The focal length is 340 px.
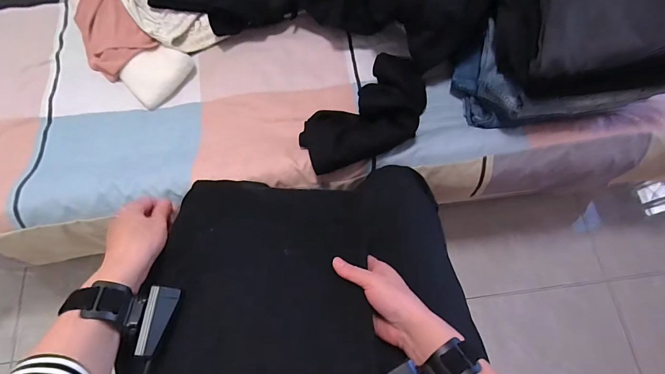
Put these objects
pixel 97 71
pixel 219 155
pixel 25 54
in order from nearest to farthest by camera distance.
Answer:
pixel 219 155 < pixel 97 71 < pixel 25 54

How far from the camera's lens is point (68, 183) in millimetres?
602

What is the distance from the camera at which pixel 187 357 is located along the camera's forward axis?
0.370m

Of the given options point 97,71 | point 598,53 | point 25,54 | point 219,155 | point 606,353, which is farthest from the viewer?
point 606,353

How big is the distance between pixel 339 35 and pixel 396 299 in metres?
0.620

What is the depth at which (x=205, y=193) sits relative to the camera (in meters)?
0.436

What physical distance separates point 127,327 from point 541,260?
3.397 feet

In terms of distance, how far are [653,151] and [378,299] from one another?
69.1 cm

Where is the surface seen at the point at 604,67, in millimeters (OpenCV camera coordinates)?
(408, -179, 516)

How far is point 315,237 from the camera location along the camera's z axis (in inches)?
16.84

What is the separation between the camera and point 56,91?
27.68 inches

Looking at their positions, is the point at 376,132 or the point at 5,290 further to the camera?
the point at 5,290

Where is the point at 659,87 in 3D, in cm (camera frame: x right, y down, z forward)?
(55.7, -16.9, 58.5)

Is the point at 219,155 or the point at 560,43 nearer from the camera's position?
the point at 560,43

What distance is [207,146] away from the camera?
25.38 inches

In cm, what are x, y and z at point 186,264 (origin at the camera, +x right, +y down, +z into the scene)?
(-17.1, 9.1, 40.4)

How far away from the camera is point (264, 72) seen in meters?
0.737

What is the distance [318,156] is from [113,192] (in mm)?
358

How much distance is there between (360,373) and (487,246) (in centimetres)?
74.0

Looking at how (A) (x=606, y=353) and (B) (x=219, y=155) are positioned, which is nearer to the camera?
(B) (x=219, y=155)

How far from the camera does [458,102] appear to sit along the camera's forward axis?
72.5cm

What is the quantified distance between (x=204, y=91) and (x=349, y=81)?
30.2 centimetres

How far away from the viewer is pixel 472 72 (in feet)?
2.316
